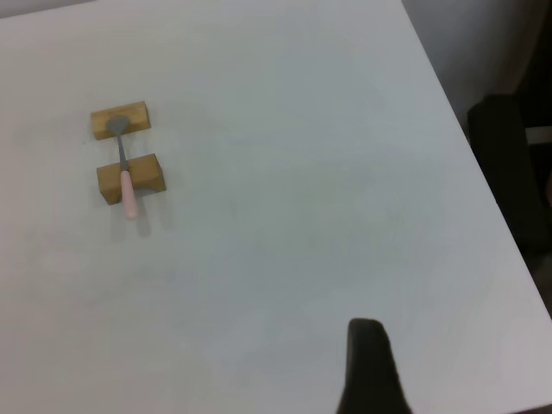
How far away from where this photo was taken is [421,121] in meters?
0.585

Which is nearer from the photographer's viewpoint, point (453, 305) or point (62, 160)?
point (453, 305)

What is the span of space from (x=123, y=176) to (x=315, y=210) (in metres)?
0.194

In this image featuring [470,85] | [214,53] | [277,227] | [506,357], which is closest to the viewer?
[506,357]

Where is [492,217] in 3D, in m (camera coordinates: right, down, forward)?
(0.218, 0.006, 0.522)

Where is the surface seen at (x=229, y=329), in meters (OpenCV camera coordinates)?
(-0.038, 0.108, 0.476)

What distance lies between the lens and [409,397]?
0.441 metres

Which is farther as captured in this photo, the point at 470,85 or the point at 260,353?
the point at 470,85

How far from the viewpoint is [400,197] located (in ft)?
1.764

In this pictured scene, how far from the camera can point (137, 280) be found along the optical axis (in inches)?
19.87

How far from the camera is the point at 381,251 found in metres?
0.508

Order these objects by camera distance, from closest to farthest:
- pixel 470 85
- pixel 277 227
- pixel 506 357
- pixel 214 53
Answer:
pixel 506 357 → pixel 277 227 → pixel 214 53 → pixel 470 85

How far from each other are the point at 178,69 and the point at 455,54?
56.5cm

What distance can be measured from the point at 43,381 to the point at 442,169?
1.423 ft

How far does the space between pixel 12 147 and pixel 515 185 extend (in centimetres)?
63.6

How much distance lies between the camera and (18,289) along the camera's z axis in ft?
1.658

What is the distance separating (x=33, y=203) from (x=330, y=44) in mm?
390

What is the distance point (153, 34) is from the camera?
67.0 cm

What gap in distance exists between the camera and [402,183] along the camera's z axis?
54.6cm

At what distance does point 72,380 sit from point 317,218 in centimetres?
27.0

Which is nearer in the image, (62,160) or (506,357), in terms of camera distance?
(506,357)

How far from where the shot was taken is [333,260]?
505mm

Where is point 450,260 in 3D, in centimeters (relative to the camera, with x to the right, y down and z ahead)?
(17.0, 4.7, 50.1)
